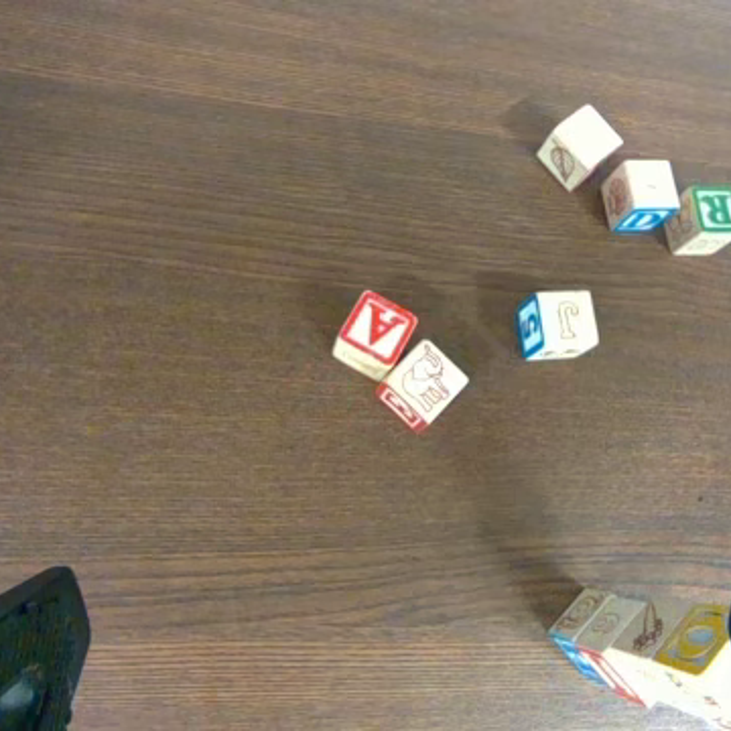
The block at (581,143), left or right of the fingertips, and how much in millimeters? 95 right
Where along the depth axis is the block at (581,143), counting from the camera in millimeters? 375
